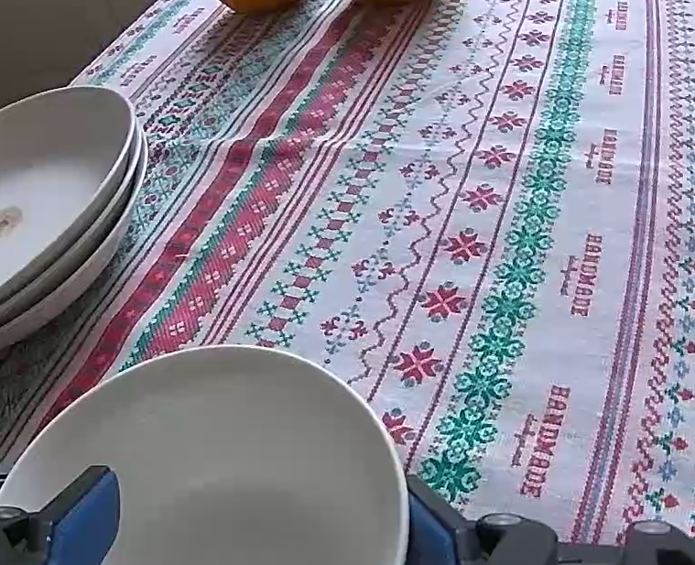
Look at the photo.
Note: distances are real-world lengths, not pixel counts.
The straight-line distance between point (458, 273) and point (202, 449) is 132 millimeters.
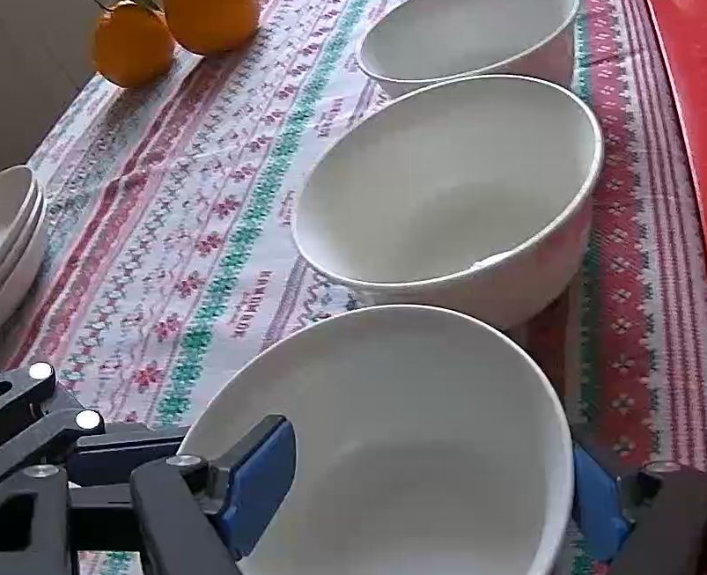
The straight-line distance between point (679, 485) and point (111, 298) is 337 millimeters.
